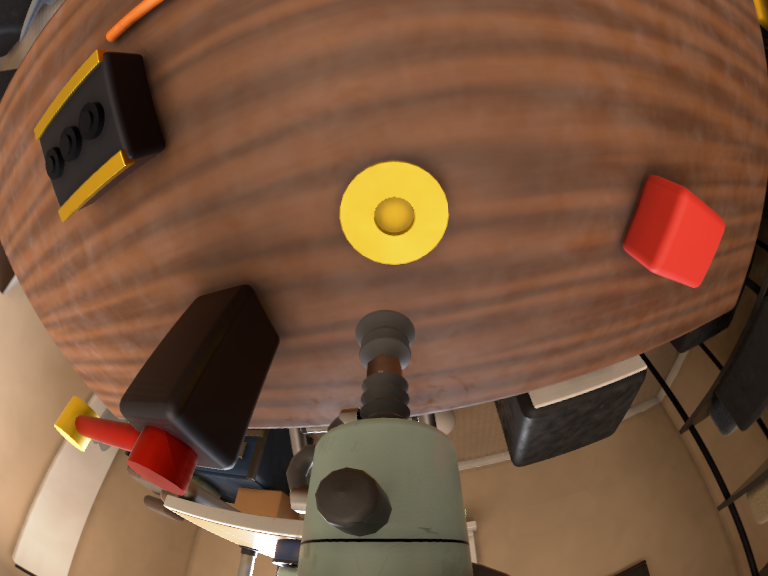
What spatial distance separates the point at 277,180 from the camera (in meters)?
0.250

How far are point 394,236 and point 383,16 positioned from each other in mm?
198

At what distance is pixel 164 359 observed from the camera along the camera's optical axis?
0.675 ft

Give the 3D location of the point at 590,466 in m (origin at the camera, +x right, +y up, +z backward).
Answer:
(1.602, -1.385, -1.636)

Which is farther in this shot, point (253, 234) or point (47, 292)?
point (47, 292)

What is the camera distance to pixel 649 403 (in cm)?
179.7

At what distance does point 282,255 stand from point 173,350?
0.467ft

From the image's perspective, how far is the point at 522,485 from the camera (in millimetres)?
1737

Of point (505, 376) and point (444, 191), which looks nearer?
point (444, 191)

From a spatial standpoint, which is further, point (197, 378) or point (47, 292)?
point (47, 292)

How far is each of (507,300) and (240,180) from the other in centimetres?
30.6

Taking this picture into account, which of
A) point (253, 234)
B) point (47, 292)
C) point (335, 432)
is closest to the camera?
point (335, 432)

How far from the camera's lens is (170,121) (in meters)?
0.210

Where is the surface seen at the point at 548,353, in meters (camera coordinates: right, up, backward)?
(0.227, -0.090, -0.363)

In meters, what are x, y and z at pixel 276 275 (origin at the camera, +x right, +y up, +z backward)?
(-0.114, 0.013, -0.302)

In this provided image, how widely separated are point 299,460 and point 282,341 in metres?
0.291

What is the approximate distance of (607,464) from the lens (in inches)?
62.26

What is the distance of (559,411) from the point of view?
74.8 cm

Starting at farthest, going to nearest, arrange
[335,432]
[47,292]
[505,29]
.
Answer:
[47,292] > [505,29] > [335,432]

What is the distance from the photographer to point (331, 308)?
32.3cm

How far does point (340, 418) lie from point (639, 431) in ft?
9.599

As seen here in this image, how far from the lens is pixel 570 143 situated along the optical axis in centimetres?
22.4

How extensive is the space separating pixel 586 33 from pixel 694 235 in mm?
233
